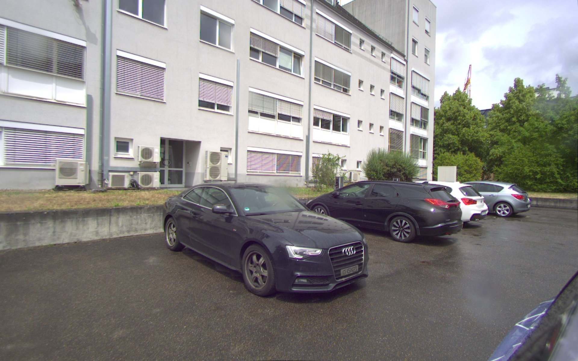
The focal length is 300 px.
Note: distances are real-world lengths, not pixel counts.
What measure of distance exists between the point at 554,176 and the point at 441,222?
22342mm

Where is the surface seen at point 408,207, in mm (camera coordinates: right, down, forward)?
(2983, 697, 7200)

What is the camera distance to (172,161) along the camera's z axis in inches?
651

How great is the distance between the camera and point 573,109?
22.1 meters

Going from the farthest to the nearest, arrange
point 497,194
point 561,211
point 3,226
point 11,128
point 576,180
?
1. point 576,180
2. point 561,211
3. point 497,194
4. point 11,128
5. point 3,226

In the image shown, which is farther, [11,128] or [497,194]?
[497,194]

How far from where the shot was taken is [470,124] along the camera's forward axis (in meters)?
38.9

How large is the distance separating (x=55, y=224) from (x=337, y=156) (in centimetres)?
1418

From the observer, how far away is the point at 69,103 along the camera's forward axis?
10.6m

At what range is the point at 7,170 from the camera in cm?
946

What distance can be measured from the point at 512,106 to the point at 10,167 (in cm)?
4839

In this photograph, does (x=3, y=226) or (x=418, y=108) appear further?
(x=418, y=108)

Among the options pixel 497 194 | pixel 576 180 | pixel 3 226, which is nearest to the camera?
pixel 3 226

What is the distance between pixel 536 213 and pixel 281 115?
14.9 metres

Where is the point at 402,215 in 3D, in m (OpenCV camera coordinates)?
(2.88, 0.90, 7.30)

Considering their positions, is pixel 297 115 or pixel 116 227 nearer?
pixel 116 227

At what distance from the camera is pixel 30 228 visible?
18.6 feet

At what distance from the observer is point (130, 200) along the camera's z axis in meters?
7.95

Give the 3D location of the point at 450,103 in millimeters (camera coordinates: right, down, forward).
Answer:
(23076, -9826, 41704)

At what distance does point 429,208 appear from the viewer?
272 inches

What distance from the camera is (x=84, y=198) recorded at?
7.79m

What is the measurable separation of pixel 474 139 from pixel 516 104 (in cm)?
583

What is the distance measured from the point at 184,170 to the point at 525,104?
40.4 metres
